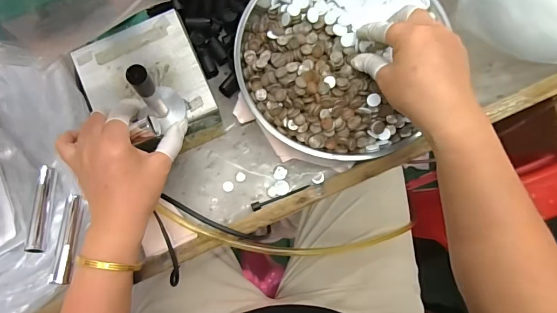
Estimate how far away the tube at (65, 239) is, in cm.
37.3
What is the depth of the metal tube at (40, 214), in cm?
38.2
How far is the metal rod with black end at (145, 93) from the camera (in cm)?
32.2
